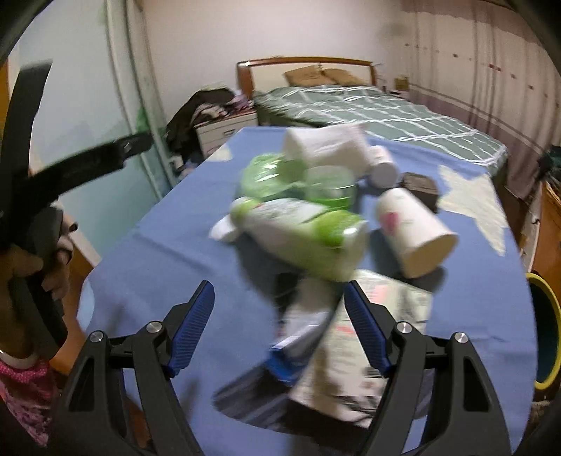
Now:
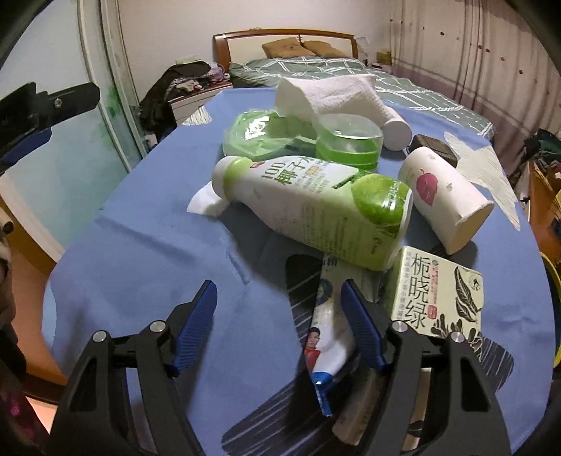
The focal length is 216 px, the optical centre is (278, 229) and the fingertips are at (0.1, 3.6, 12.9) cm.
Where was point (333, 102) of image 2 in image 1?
[325, 152]
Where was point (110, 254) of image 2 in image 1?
[144, 262]
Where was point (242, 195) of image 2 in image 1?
[249, 227]
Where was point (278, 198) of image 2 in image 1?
[267, 230]
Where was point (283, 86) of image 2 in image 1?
[288, 135]
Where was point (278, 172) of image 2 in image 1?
[270, 211]
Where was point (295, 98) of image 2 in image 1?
[297, 147]
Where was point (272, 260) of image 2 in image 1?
[267, 275]
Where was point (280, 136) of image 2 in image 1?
[285, 179]
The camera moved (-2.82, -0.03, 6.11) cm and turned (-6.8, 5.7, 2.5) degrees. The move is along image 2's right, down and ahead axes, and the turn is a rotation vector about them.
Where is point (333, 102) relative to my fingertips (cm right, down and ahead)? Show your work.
Same point in image 1: (325, 152)
Lens distortion: too large to triangulate
Depth by eye ≈ 19.3 cm
Right of the camera ≈ 5.8 cm
Down from the camera ≈ -13.3 cm
Offset = (right, down, depth) - fingertips = (5.8, -13.3, 19.3) - (0.1, 3.6, 12.9) = (5.7, -16.9, 6.4) cm
Is that point where the fingertips would close? no
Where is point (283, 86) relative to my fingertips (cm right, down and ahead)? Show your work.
Same point in image 1: (288, 135)
Lens distortion: large, but it mostly cancels out here
With the camera's turn undone = (288, 135) rotated by (6.8, -5.7, -2.5) degrees = (261, 103)
Shift in x = 261 - 283 = -22 px
Pixels from centre = 261 - 278 = -17 px
Depth = (focal length * move right - pixels from centre * move ahead) / shift = (216 * (-2.82) - (-17) * 6.11) / (-22) = (-609.12 - (-103.87)) / (-22) = -505.25 / (-22) = 23.0 cm
Right of the camera ≈ 0.7 cm
Down from the camera ≈ -18.2 cm
Offset = (right, down, depth) - fingertips = (0.7, -18.2, 23.0) - (0.1, 3.6, 12.9) = (0.6, -21.8, 10.1) cm
Is that point where the fingertips would close? no
